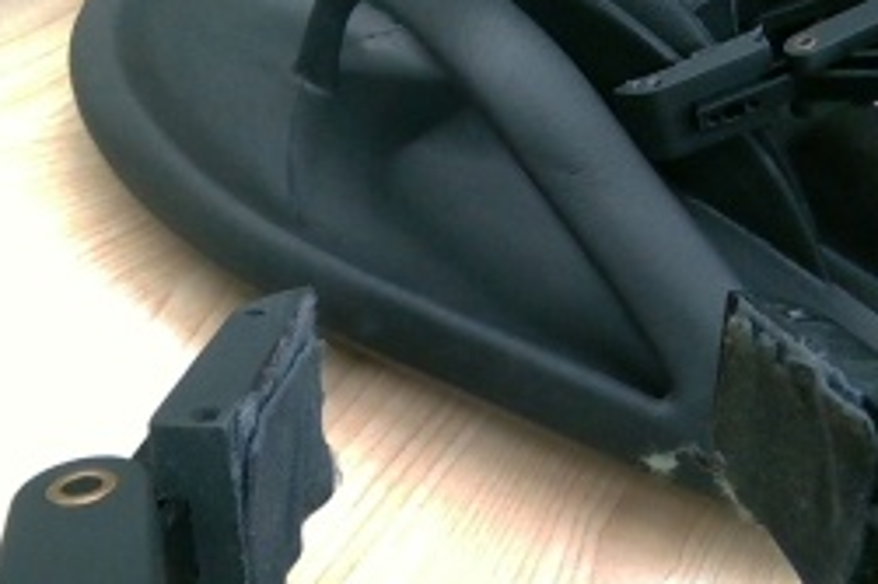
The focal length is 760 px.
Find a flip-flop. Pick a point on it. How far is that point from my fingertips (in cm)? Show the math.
Where the fingertips would meet: at (512, 349), depth ≈ 11.2 cm
Flip-flop: at (358, 131), depth ≈ 18.9 cm
Ahead = object depth - fingertip depth = 18.9 - 11.2 = 7.7 cm
Right of the fingertips ≈ -3.1 cm
Down from the fingertips ≈ -5.3 cm
Total distance = √(ahead² + right² + down²) = √(7.7² + (-3.1)² + (-5.3)²) = 9.8 cm
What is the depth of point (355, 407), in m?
0.187
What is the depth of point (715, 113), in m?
0.192
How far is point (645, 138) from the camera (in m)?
0.197
